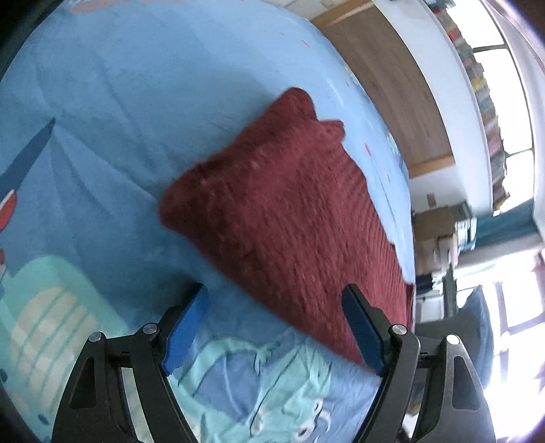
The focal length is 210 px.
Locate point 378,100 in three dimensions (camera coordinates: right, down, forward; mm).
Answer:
(778, -973, 1233)

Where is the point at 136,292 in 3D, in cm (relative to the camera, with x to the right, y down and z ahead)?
(-8.5, 3.9, 10.2)

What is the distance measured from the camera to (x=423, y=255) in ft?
5.314

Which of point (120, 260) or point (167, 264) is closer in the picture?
point (120, 260)

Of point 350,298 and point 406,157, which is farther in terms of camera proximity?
point 406,157

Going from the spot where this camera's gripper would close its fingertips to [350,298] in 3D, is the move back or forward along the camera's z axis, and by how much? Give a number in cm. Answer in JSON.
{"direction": "back", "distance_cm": 2.9}

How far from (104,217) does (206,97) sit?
0.514 feet

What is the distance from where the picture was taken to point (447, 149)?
1210 millimetres

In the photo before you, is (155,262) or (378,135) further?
(378,135)

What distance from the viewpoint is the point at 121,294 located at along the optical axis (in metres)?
0.095

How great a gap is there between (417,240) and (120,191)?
2041mm

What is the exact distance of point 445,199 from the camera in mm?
1548

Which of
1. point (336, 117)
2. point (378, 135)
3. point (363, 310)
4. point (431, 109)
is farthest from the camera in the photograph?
point (431, 109)

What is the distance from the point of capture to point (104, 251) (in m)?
0.093

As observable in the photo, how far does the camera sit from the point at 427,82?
95.0 cm

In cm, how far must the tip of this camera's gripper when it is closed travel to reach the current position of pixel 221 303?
4.6

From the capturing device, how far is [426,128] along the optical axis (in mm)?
1200

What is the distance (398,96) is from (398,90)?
0.054 metres

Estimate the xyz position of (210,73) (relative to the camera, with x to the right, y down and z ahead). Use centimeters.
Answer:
(-7.7, -18.1, 18.7)

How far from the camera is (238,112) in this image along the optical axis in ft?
0.676

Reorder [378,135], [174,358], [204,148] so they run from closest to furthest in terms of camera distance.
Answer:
1. [174,358]
2. [204,148]
3. [378,135]

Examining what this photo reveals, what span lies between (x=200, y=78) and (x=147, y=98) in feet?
0.242

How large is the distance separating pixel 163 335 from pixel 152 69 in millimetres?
227

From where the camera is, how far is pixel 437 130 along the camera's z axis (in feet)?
3.798

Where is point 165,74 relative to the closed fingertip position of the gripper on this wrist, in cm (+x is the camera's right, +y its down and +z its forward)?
(-11.1, -19.0, 1.5)

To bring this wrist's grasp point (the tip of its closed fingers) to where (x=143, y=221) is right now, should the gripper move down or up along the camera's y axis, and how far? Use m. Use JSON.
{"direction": "up", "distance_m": 0.039}

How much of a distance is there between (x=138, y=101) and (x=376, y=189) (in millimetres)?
577
